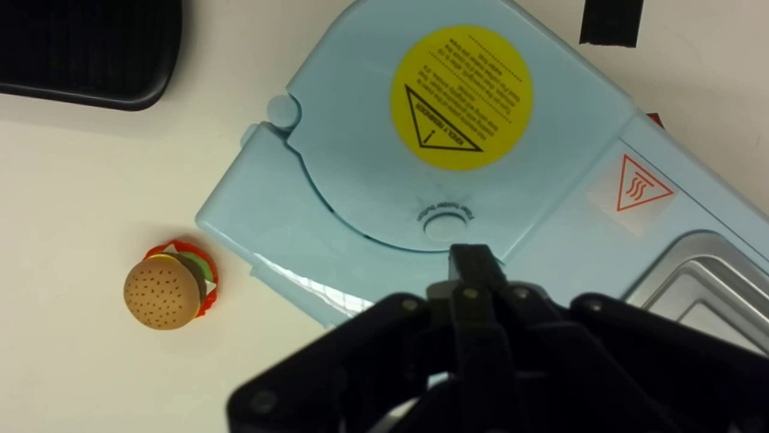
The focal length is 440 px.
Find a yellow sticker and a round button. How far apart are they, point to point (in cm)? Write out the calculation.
Yellow sticker: pixel (462, 97), depth ≈ 20.6 cm
Round button: pixel (444, 227), depth ≈ 21.6 cm
Gap across the image ≈ 6.1 cm
Depth gap = 21.6 − 20.6 = 1.0 cm
Distance = √(gap across the image² + depth gap²) = √(6.1² + 1.0²) = 6.2 cm
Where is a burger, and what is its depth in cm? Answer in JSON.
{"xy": [165, 291], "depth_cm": 39.1}
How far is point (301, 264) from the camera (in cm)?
22.4
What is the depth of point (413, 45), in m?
0.20
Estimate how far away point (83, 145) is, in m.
0.43
